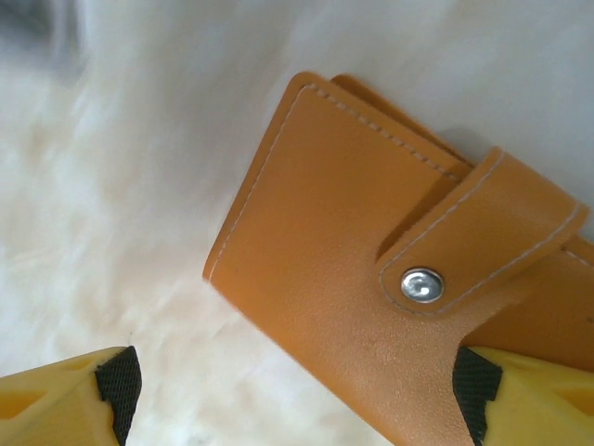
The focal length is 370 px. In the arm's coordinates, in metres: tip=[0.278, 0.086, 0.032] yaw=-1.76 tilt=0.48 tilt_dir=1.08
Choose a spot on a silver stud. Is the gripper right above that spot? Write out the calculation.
Silver stud: at (423, 284)
Going straight down, the gripper lands at: (327, 327)
Gap right in the picture ~ 0.026 m
Gap up in the picture ~ 0.021 m
Picture right, in the arm's axes = (cos(yaw), sin(yaw)) = (cos(-1.76), sin(-1.76)) = (-0.188, -0.982)
Picture up, in the arm's axes = (-sin(yaw), cos(yaw)) = (0.982, -0.188)
Move = gap right * picture right + gap up * picture up = 0.026 * (-0.188, -0.982) + 0.021 * (0.982, -0.188) = (0.016, -0.029) m
Target = tip + move = (0.278, 0.086) + (0.016, -0.029) = (0.294, 0.057) m
Distance to move = sqrt(0.016**2 + (-0.029)**2) = 0.033 m
Lined up (within 0.02 m)? 0.033 >= 0.02, so no
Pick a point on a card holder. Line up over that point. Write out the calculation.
Card holder: at (352, 269)
Going straight down, the gripper lands at: (327, 327)
Gap right in the picture ~ 0.007 m
Gap up in the picture ~ 0.021 m
Picture right, in the arm's axes = (cos(yaw), sin(yaw)) = (cos(-1.76), sin(-1.76)) = (-0.188, -0.982)
Picture up, in the arm's axes = (-sin(yaw), cos(yaw)) = (0.982, -0.188)
Move = gap right * picture right + gap up * picture up = 0.007 * (-0.188, -0.982) + 0.021 * (0.982, -0.188) = (0.019, -0.011) m
Target = tip + move = (0.278, 0.086) + (0.019, -0.011) = (0.297, 0.075) m
Distance to move = sqrt(0.019**2 + (-0.011)**2) = 0.022 m
Lined up before the move (within 0.02 m)? 0.022 >= 0.02, so no
